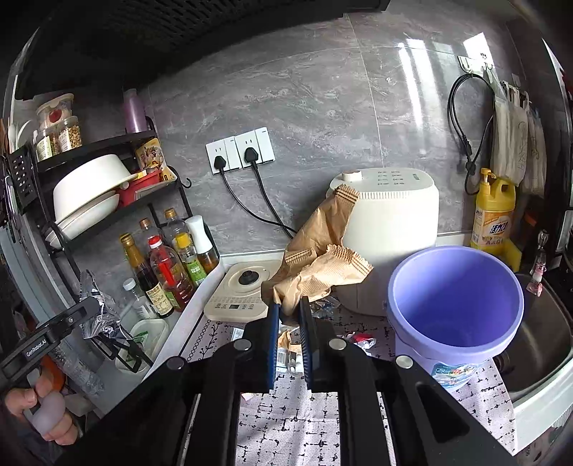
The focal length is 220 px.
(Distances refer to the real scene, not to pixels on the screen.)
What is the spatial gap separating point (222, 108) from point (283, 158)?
0.211 metres

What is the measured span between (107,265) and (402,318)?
2.208 feet

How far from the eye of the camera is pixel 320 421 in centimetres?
24.6

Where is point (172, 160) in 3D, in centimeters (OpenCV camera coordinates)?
(-33.6, -25.3, 55.1)

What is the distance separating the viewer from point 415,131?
1.333 ft

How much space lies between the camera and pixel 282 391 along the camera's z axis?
0.307m

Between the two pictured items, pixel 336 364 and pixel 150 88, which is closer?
pixel 336 364

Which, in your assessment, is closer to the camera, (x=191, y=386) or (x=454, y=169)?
(x=191, y=386)

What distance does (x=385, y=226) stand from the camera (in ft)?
1.003

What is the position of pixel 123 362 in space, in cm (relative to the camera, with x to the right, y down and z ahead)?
(-33.3, 23.8, 30.8)

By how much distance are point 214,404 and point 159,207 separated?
0.730 metres

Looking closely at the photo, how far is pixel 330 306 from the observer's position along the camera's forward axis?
0.406 meters

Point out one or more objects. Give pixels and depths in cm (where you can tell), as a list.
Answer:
- brown paper bag (315,258): 12.9 cm
- sink (537,340)
- grey wall (322,108): 43.0 cm
- purple bucket (455,298): 28.0 cm
- yellow soap bottle (492,211)
- cream cooker (390,229): 30.5 cm

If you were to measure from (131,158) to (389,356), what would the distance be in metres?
0.837

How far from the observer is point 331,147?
18.63 inches

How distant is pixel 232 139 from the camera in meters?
0.493

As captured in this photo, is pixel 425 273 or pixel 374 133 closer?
pixel 425 273

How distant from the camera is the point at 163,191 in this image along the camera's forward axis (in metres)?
0.496
